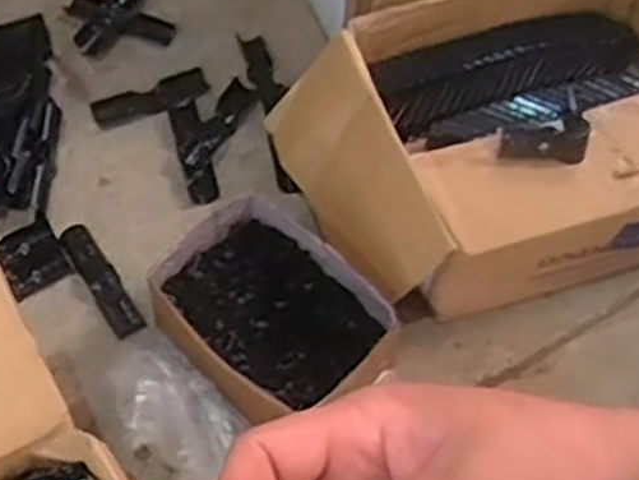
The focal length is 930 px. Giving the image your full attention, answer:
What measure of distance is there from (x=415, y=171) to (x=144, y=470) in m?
0.36

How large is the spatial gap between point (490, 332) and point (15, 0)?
0.67 meters

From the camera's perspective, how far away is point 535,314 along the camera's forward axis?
902 mm

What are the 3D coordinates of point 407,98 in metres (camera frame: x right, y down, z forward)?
(0.086, -0.139, 0.945)

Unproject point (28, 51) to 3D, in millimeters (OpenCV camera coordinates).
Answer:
(-307, -196, 982)

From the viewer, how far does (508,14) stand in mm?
979

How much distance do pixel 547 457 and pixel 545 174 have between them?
581mm

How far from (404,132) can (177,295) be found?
286 millimetres

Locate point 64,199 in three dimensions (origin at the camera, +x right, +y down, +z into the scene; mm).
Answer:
(-262, -40, 942)

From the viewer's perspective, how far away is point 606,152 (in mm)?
862

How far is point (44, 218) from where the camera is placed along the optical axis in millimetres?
922

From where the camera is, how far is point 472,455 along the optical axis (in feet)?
0.95

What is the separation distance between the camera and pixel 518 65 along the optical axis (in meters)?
0.96

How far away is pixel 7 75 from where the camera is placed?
963 millimetres

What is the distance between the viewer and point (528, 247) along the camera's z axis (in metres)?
0.81

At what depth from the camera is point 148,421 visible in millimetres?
767

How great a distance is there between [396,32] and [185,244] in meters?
0.31
